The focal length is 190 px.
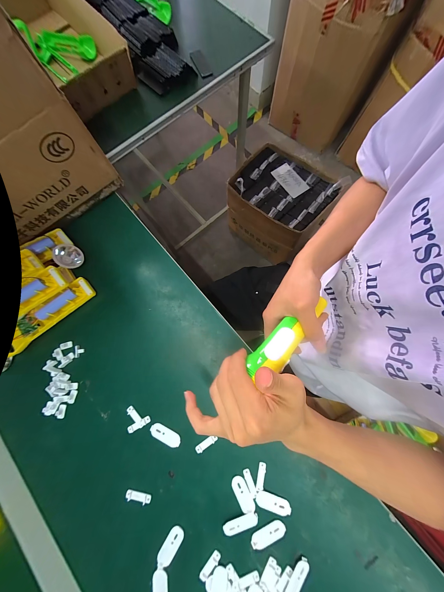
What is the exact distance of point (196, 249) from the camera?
1.181 m

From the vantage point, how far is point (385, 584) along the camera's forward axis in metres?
0.263

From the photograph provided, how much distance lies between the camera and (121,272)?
35.8cm

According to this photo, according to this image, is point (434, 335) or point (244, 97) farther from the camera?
point (244, 97)

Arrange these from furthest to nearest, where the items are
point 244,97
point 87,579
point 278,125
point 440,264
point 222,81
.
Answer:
point 278,125 > point 244,97 > point 222,81 > point 87,579 > point 440,264

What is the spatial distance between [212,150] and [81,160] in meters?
1.395

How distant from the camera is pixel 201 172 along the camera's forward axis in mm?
1341

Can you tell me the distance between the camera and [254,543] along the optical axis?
27.0cm

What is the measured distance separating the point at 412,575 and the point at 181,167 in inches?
69.36

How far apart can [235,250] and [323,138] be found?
3.141ft

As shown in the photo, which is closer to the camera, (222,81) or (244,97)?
(222,81)

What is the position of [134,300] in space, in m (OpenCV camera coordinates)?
(-0.158, 0.008, 0.347)

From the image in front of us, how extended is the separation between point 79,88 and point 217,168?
1083 mm

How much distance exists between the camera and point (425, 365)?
176 mm

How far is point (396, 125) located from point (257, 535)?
60.4 centimetres

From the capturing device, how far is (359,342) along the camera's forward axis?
10.17 inches

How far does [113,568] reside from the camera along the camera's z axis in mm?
267

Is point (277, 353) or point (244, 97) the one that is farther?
point (244, 97)

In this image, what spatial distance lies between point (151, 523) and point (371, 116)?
5.870ft

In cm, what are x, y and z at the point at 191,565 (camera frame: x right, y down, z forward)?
(-4.2, 37.9, 26.9)

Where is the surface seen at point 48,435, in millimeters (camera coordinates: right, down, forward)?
(-280, 224, 308)

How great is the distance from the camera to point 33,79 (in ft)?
0.725

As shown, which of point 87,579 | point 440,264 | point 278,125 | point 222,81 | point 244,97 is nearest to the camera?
point 440,264
